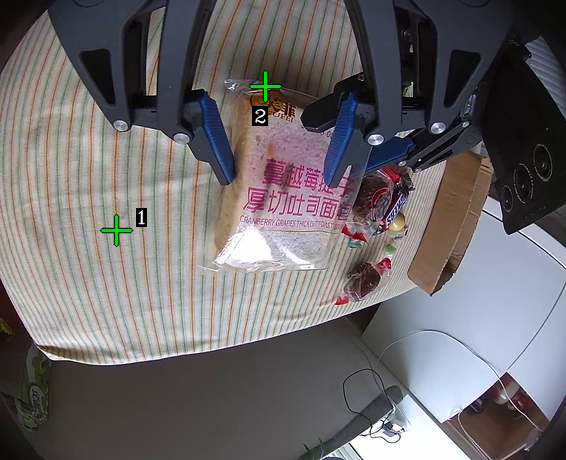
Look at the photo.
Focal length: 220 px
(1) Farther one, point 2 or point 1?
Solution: point 1
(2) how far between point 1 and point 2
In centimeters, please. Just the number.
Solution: 12.7
